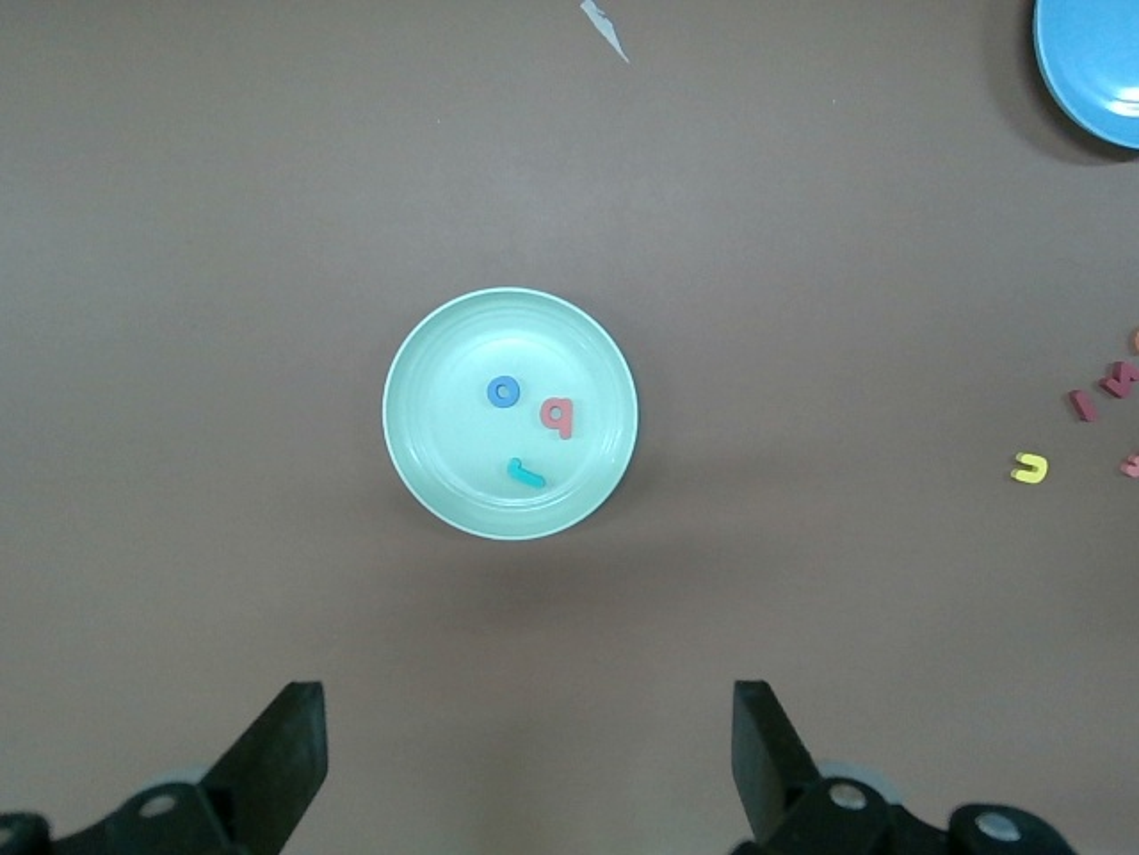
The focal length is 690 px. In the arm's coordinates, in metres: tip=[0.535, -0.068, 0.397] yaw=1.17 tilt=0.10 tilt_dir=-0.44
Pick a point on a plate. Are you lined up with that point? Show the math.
Plate: pixel (508, 390)
Spot straight below the gripper: (563, 419)
Error right in the image ≈ -0.044 m
Error up in the image ≈ 0.024 m
Image right, in the arm's axes = (cos(yaw), sin(yaw)) = (cos(1.17), sin(1.17)) = (0.390, 0.921)
Image up, in the arm's axes = (-sin(yaw), cos(yaw)) = (-0.921, 0.390)
Move = error right · image right + error up · image up = -0.044 · (0.390, 0.921) + 0.024 · (-0.921, 0.390) = (-0.039, -0.031) m
New position = tip + move = (0.535, -0.068) + (-0.039, -0.031) = (0.496, -0.099) m
Distance to move = √((-0.039)² + (-0.031)²) = 0.050 m
Lined up (within 0.02 m)? 0.050 ≥ 0.02, so no
